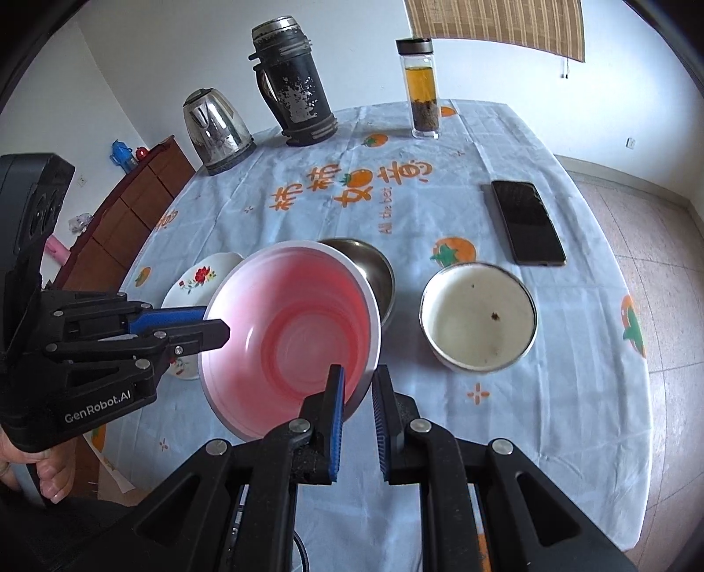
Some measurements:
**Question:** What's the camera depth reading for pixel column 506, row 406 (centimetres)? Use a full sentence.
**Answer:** Relative to the camera, pixel column 506, row 406 sits at a depth of 20.7 centimeters.

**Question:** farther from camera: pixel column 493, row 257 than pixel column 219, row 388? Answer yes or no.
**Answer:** Yes.

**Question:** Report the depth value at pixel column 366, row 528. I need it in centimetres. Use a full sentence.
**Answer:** Along the camera's viewing axis, pixel column 366, row 528 is 17.8 centimeters out.

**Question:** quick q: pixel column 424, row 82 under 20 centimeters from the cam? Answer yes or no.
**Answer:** No.

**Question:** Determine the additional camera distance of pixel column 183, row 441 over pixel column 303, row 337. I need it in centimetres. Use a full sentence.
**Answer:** The extra depth of pixel column 183, row 441 over pixel column 303, row 337 is 7.1 centimeters.

